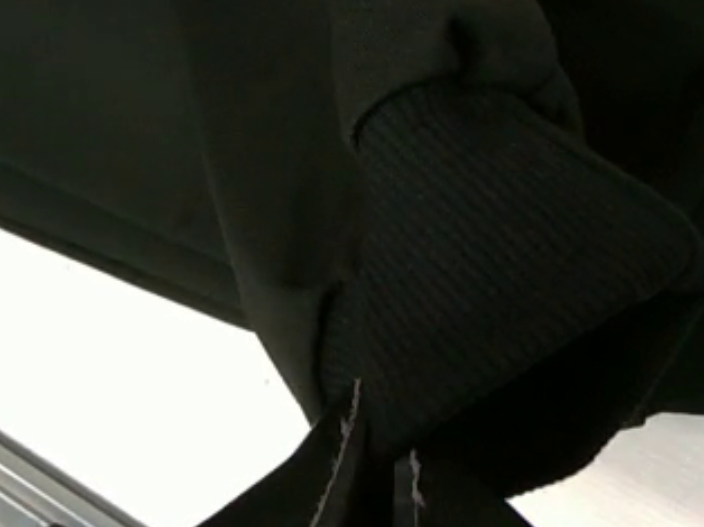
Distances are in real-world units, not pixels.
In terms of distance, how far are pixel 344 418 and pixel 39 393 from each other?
310 mm

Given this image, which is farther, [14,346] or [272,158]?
[14,346]

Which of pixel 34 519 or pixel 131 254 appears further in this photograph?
pixel 34 519

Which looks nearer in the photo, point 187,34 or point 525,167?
point 525,167

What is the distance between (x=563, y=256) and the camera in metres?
0.131

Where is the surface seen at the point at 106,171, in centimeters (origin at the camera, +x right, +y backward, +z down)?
(-8.5, -31.8, -3.2)

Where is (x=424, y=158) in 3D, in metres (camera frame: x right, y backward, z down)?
(0.012, -0.148, -0.018)

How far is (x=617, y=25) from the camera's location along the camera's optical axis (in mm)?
216

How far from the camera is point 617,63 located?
21.9 centimetres

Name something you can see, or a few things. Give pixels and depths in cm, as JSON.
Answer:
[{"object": "ribbed cuff", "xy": [516, 263], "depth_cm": 13.1}]

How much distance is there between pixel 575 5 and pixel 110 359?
0.786 ft

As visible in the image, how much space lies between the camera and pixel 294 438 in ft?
1.084

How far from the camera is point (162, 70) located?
11.32 inches

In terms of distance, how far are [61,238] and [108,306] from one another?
32 mm

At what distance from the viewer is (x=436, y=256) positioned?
13.5cm

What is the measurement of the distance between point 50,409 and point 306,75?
0.737ft

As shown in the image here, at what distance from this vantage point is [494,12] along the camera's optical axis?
6.60 inches

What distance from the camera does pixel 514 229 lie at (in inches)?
5.29
